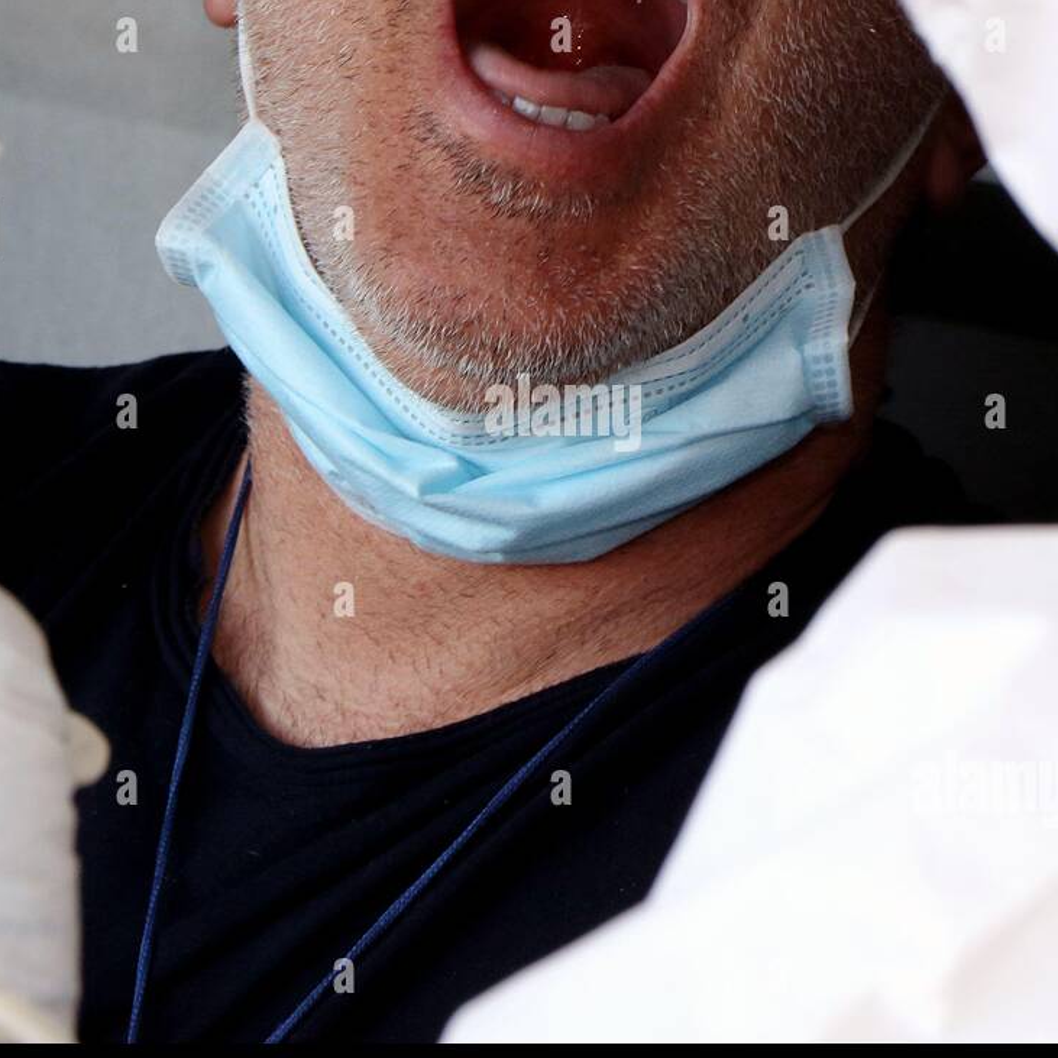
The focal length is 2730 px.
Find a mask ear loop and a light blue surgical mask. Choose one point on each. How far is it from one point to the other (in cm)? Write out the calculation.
Mask ear loop: pixel (876, 197), depth ≈ 55.0 cm
Light blue surgical mask: pixel (524, 429), depth ≈ 52.0 cm
Offset in the image plane ≈ 8.5 cm
Depth offset = 55.0 - 52.0 = 3.0 cm
Total distance = sqrt(offset in the image plane^2 + depth offset^2) = sqrt(8.5^2 + 3.0^2) = 9.0 cm
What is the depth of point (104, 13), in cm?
65.3
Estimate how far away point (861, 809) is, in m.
0.324
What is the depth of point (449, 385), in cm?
51.6
